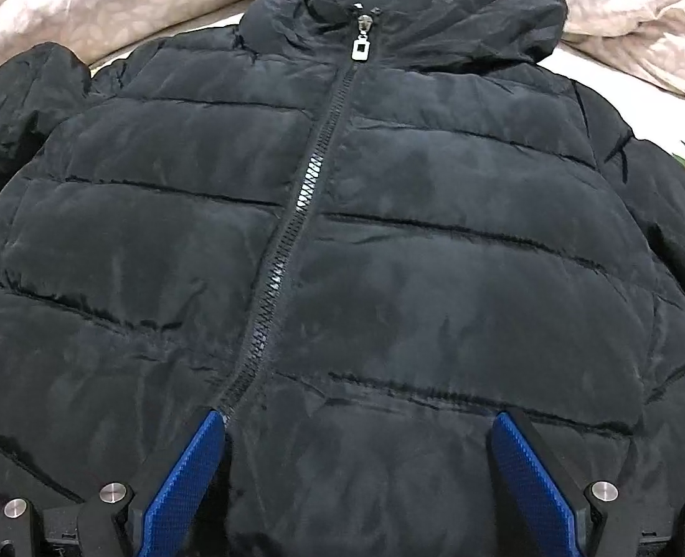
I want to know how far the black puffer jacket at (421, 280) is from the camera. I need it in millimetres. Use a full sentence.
In this image, the depth of the black puffer jacket at (421, 280) is roughly 154mm.
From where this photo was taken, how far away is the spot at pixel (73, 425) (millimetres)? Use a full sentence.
From the lens, the spot at pixel (73, 425) is about 114mm away.
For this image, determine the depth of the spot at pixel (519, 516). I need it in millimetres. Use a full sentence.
Seen from the camera, the spot at pixel (519, 516) lies at a depth of 100mm.
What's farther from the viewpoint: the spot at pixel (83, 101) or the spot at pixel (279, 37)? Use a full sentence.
Of the two, the spot at pixel (83, 101) and the spot at pixel (279, 37), the farther is the spot at pixel (279, 37).
